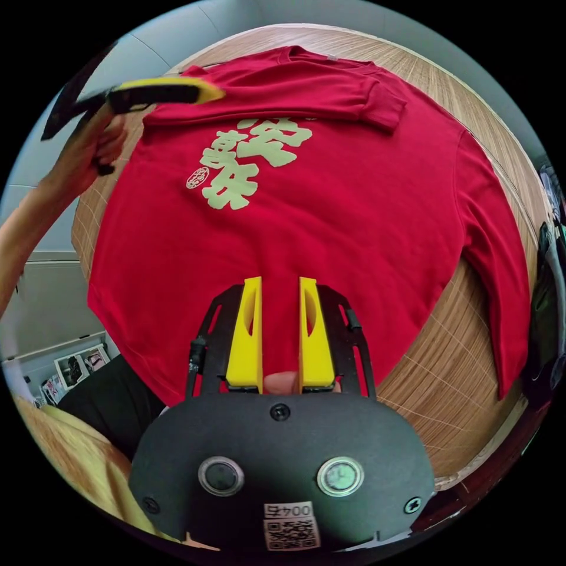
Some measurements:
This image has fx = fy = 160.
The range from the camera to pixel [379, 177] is 134 mm.
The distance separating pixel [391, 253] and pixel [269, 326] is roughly 142 mm.
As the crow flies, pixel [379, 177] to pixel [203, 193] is 200 mm.
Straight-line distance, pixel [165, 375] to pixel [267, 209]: 266 mm.
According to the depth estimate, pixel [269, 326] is 163 mm from the camera.
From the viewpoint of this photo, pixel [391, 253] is 138 mm away.
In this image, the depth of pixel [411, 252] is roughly 134 mm.
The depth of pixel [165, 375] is 190 mm.
